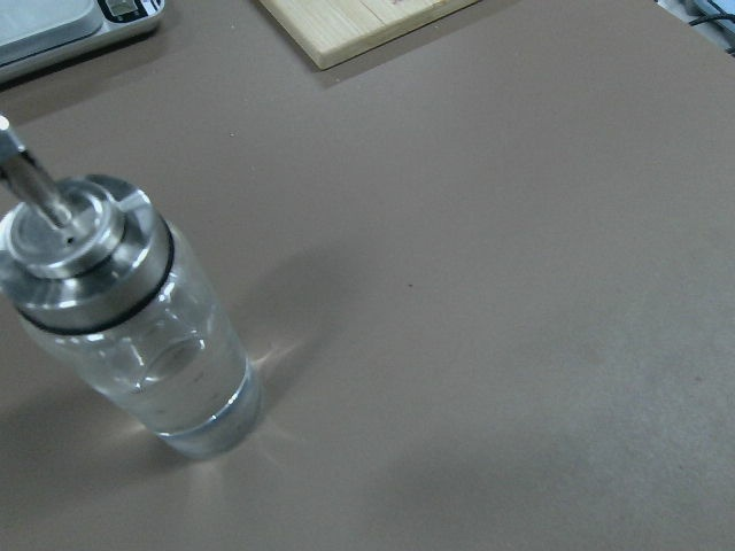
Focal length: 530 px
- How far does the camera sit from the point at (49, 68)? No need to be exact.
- 0.45 metres.
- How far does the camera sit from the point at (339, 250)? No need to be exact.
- 0.35 metres.
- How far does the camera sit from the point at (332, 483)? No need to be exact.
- 0.28 metres.
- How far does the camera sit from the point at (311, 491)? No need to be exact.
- 0.28 metres.
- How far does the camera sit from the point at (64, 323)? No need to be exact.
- 0.16 metres.
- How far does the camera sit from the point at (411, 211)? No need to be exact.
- 0.37 metres.
